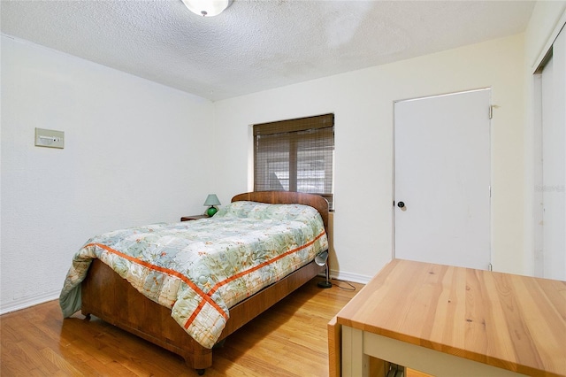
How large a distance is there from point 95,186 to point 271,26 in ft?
7.96

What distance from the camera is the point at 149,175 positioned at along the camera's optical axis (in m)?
3.46

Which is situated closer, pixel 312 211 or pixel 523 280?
pixel 523 280

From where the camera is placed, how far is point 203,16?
81.7 inches

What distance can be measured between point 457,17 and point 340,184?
182cm

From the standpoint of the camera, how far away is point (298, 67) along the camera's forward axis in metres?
3.06

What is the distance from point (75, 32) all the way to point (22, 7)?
0.36 meters

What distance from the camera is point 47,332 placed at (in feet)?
6.78

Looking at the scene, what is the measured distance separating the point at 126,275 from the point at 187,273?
0.53 metres

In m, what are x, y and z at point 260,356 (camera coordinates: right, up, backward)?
(-0.15, -1.09, -1.80)

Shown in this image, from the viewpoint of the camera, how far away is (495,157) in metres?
2.47

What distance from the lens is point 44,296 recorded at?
2.63 metres

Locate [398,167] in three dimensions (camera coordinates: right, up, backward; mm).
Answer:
(1223, 220, -2918)

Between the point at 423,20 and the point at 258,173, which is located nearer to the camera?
the point at 423,20

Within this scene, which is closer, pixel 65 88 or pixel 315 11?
pixel 315 11

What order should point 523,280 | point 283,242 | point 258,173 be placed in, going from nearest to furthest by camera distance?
point 523,280 → point 283,242 → point 258,173

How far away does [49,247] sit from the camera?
2.66 meters

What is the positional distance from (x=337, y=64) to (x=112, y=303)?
118 inches

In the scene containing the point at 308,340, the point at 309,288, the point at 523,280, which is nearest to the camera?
the point at 523,280

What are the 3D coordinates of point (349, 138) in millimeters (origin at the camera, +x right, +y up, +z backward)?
(771, 577, -3180)

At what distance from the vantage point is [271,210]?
325 cm

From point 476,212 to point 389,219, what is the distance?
768mm

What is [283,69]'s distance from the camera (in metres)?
3.11
